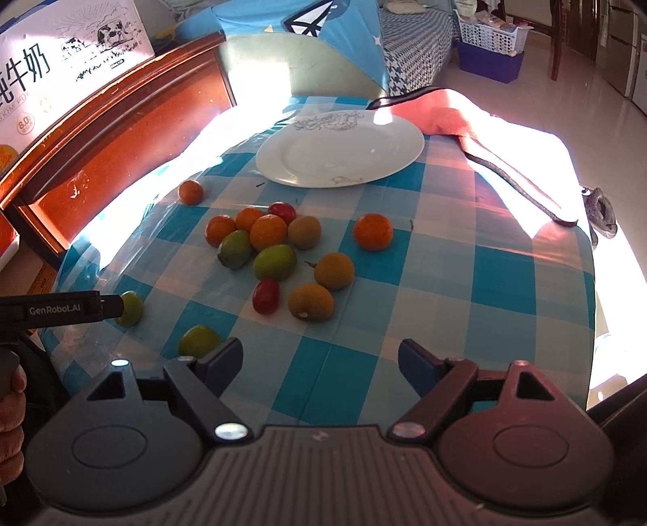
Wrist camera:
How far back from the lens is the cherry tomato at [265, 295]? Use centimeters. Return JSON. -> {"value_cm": 22}
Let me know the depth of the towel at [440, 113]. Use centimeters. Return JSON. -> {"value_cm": 34}
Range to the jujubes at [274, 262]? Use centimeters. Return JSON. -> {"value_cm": 23}
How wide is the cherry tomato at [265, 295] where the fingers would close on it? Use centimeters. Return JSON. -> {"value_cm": 2}
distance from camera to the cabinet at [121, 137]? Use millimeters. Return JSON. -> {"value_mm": 350}
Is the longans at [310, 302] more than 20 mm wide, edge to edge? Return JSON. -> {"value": true}
